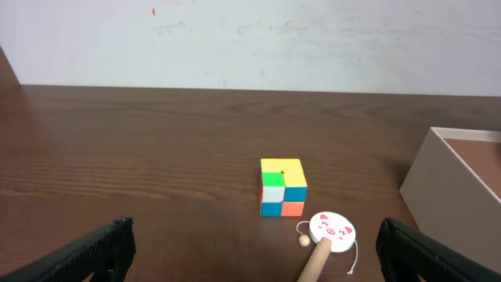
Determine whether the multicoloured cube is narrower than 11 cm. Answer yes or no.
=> yes
